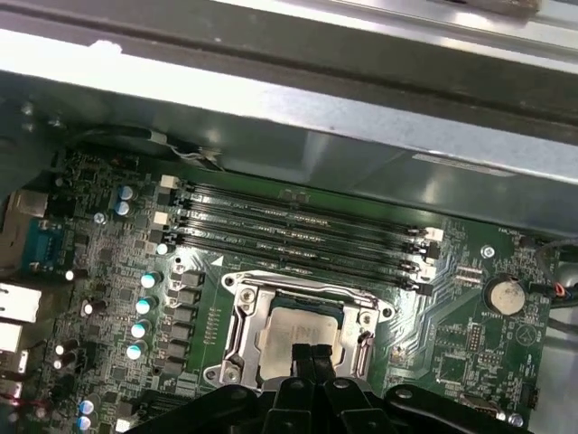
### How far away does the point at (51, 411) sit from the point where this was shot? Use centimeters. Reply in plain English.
The point at (51, 411) sits 20.4 centimeters from the camera.

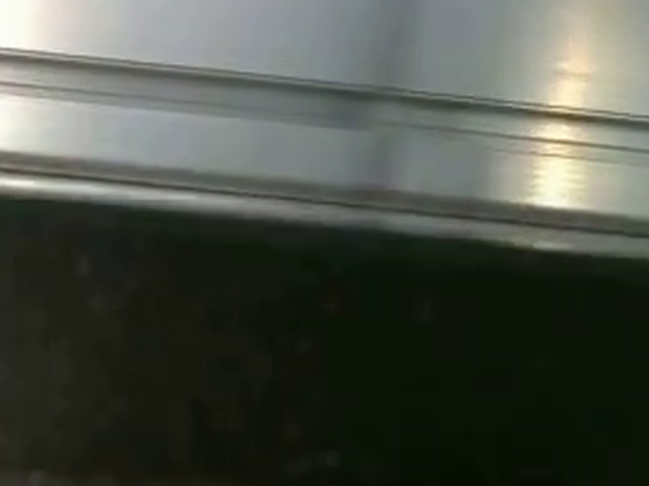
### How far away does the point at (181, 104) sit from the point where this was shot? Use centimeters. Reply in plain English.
The point at (181, 104) sits 20.7 centimeters from the camera.

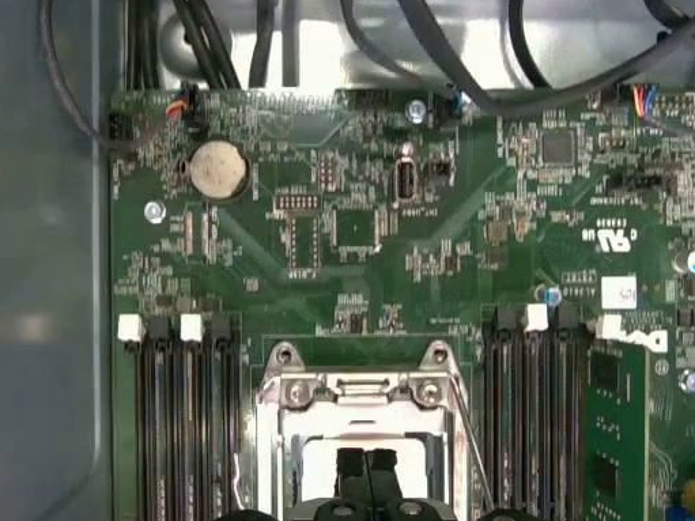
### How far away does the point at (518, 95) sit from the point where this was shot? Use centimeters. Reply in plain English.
The point at (518, 95) sits 19.5 centimeters from the camera.

